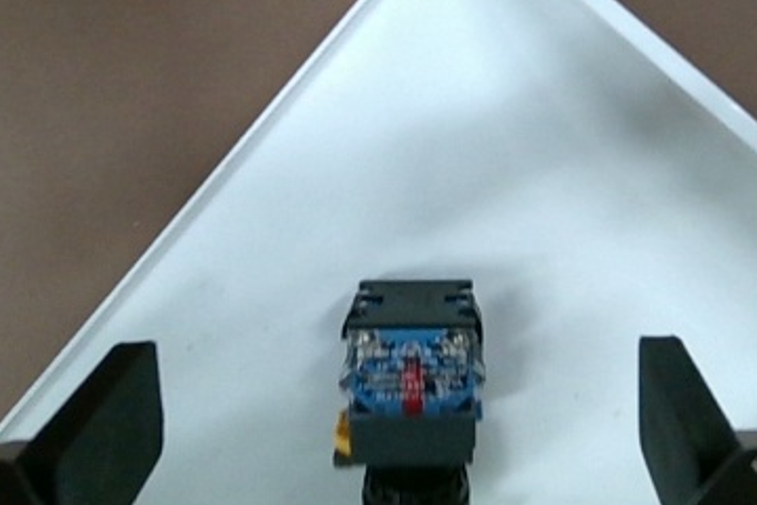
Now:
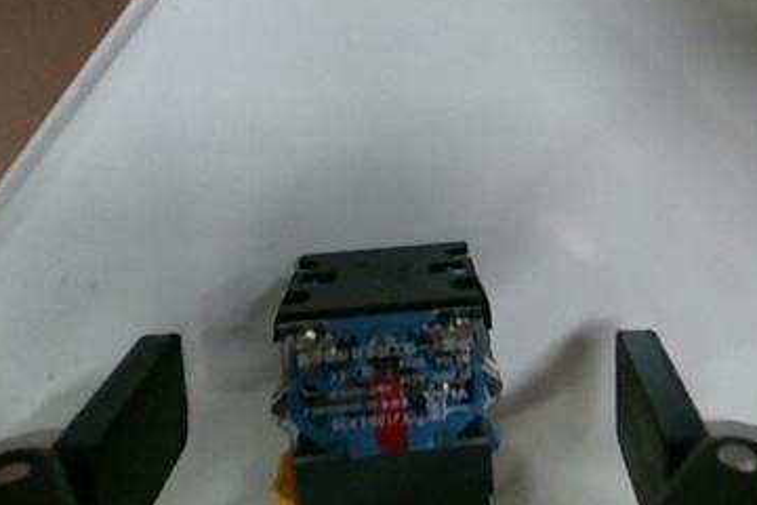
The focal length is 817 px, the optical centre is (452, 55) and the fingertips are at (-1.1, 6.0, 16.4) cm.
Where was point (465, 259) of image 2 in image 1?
[469, 294]
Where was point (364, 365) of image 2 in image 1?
[398, 360]
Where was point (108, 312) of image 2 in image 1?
[232, 309]
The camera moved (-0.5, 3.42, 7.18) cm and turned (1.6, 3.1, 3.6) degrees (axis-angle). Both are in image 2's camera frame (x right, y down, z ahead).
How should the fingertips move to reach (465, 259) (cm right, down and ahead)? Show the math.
Match in image 1: (469, 294)
Lens distortion: small
Without the rotation = (469, 294) rotated by (-1.6, -3.1, -3.6) degrees = (441, 319)
Parallax in y = 319 − 259 = 60 px
Pixels from centre = 319 − 55 = 264 px
Depth = (focal length × move down − pixels from centre × move ahead) / parallax = (817 × 3.42 − 264 × 7.18) / 60 = (2794.14 − 1895.52) / 60 = 898.62 / 60 = 15.0 cm
Right of the camera = (x − centre x) × depth / focal length = (465 − 452) × 15.0 / 817 = 0.2 cm
Down from the camera = (y − centre y) × depth / focal length = (259 − 55) × 15.0 / 817 = 3.7 cm
Offset = (right, down, depth) − fingertips = (0.2, 3.7, 15.0) − (-1.1, 6.0, 16.4) = (1.3, -2.3, -1.4) cm
Between the fingers? no
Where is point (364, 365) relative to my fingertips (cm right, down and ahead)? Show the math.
Match in image 1: (398, 360)
Lens distortion: small
Without the rotation = (398, 360) rotated by (-1.6, -3.1, -3.6) degrees = (373, 392)
Parallax in y = 392 − 365 = 27 px
Pixels from centre = 392 − 55 = 337 px
Depth = (focal length × move down − pixels from centre × move ahead) / parallax = (817 × 3.42 − 337 × 7.18) / 27 = (2794.14 − 2419.66) / 27 = 374.48 / 27 = 13.9 cm
Right of the camera = (x − centre x) × depth / focal length = (364 − 452) × 13.9 / 817 = -1.5 cm
Down from the camera = (y − centre y) × depth / focal length = (365 − 55) × 13.9 / 817 = 5.3 cm
Offset = (right, down, depth) − fingertips = (-1.5, 5.3, 13.9) − (-1.1, 6.0, 16.4) = (-0.4, -0.7, -2.5) cm
Between the fingers? maybe
